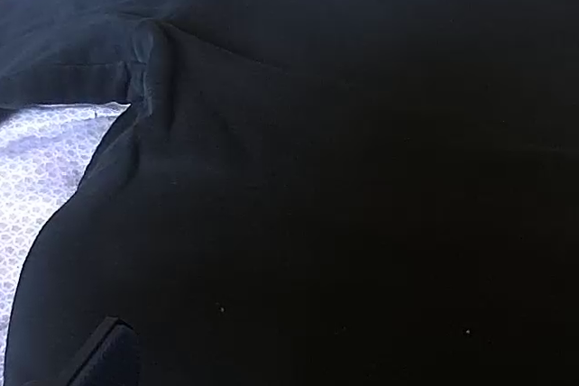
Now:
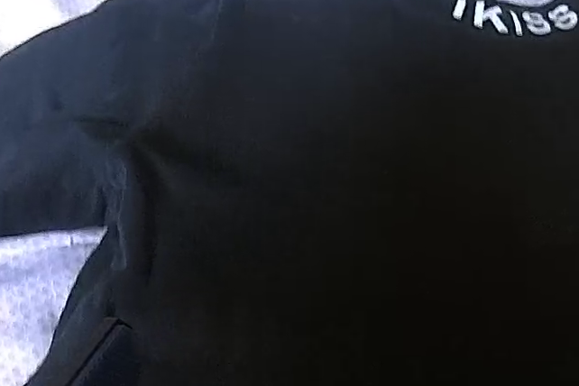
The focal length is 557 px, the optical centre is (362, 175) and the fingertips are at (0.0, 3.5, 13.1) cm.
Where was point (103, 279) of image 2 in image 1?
[129, 130]
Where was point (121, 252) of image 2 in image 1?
[146, 107]
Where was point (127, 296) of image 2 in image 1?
[151, 143]
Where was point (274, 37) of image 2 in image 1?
out of view
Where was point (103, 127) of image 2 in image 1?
[127, 15]
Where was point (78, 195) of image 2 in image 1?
[105, 68]
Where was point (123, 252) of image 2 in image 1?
[147, 106]
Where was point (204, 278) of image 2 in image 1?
[223, 130]
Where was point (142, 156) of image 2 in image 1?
[166, 30]
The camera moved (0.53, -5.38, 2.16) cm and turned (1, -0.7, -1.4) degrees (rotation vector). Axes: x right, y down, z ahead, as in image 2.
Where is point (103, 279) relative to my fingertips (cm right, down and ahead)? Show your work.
Same point in image 1: (129, 130)
Lens distortion: too large to triangulate
Depth by eye ~ 18.2 cm
Right of the camera ~ -9.3 cm
Down from the camera ~ 3.7 cm
From the fingertips = (right, down, depth) - fingertips = (-9.3, 3.7, 18.2) - (0.0, 3.5, 13.1) = (-9.3, 0.2, 5.1) cm
Between the fingers? no
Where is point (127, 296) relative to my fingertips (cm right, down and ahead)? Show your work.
Same point in image 1: (151, 143)
Lens distortion: too large to triangulate
Depth by eye ~ 17.9 cm
Right of the camera ~ -8.2 cm
Down from the camera ~ 4.2 cm
From the fingertips = (right, down, depth) - fingertips = (-8.2, 4.2, 17.9) - (0.0, 3.5, 13.1) = (-8.2, 0.7, 4.8) cm
Between the fingers? no
